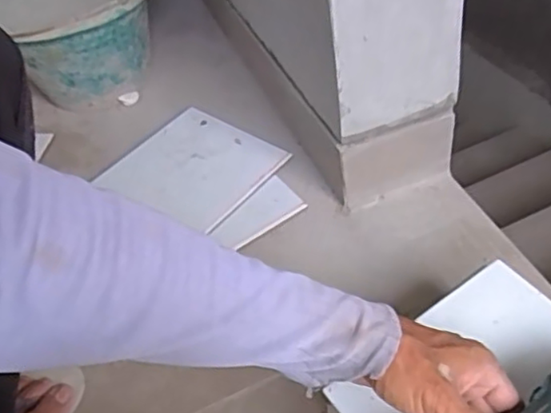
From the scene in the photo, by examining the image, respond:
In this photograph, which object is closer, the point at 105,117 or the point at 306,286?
the point at 306,286

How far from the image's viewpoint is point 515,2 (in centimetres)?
173.9

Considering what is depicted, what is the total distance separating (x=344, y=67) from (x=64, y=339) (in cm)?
37.2

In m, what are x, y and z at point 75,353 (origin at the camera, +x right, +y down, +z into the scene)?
(-0.112, 0.083, 0.363)

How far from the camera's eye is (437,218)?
0.72 m

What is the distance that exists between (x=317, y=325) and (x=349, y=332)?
0.070 feet

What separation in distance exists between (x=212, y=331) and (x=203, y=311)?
0.050ft

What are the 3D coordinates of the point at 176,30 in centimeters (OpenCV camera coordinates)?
(-16.8, -30.5, 108.1)

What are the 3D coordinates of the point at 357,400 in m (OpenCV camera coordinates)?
(0.065, 0.151, 0.480)

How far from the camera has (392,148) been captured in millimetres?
704

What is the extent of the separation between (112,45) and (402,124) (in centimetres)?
42.7

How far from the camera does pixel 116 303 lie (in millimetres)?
354

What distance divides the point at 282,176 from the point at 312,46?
0.609 feet

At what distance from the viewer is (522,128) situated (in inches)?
75.79

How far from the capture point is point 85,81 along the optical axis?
89.4 cm

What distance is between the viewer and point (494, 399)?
1.336ft

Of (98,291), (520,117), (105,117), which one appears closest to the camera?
(98,291)

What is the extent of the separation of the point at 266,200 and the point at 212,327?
0.41 meters

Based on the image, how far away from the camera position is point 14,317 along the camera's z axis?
34.6 centimetres

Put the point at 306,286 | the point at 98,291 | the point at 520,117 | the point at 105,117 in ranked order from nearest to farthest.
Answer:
the point at 98,291 < the point at 306,286 < the point at 105,117 < the point at 520,117

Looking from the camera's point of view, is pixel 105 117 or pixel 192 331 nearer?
pixel 192 331

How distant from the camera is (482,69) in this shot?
1.97m

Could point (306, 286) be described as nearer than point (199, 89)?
Yes
